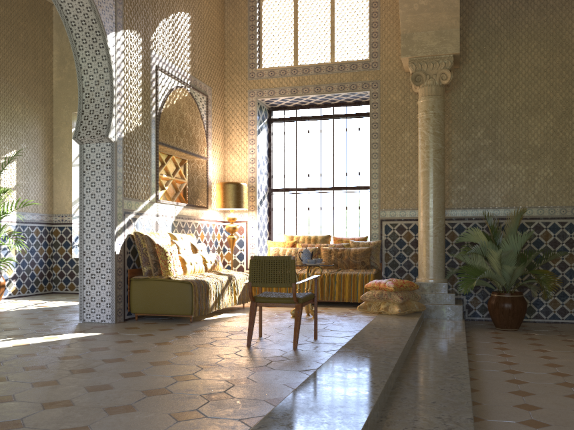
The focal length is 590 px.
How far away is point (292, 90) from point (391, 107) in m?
2.47

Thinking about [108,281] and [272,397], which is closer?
[272,397]

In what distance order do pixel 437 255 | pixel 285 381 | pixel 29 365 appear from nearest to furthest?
pixel 285 381, pixel 29 365, pixel 437 255

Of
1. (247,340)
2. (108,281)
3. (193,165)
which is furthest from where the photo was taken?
(193,165)

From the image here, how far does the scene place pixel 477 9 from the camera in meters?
13.5

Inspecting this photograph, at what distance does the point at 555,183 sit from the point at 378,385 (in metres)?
9.05

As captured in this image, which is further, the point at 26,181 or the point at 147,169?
the point at 26,181

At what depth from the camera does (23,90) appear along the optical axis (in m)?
15.4

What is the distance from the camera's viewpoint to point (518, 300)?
11.5 m

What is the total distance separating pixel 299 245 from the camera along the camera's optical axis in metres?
13.9

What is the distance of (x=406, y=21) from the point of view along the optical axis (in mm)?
12616

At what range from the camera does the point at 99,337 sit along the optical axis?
335 inches

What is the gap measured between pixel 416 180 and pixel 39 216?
9855 millimetres

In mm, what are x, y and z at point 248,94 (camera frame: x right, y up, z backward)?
(-963, 2991, -14891)

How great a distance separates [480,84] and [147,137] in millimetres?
7422

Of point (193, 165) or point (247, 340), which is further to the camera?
point (193, 165)

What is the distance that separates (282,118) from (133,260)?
21.5 ft

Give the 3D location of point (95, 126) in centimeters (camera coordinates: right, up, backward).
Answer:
(-326, 151, -1017)

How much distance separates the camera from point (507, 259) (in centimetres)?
1126

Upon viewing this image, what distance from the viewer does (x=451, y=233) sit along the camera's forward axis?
1336cm

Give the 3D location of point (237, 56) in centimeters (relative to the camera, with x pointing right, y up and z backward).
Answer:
(-125, 396, -1503)

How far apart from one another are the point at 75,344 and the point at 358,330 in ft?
13.7

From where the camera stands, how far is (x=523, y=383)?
721 centimetres
